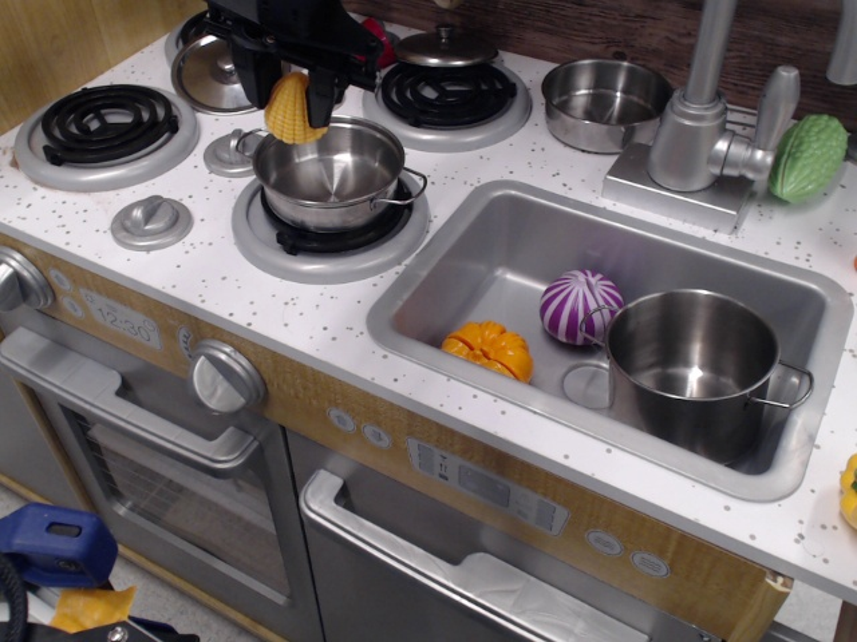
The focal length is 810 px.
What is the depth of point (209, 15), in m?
0.444
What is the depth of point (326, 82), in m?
0.436
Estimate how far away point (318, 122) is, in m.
0.469
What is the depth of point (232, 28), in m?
0.436
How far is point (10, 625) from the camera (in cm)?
26.2
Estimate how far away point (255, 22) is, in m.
0.422
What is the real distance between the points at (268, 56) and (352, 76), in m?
0.058
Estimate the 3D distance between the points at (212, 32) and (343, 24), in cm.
7.8
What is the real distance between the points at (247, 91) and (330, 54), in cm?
6.5
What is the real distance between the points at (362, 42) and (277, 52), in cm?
5.3
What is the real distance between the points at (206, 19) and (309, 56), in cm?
6.1
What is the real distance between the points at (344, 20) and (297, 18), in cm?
2.9
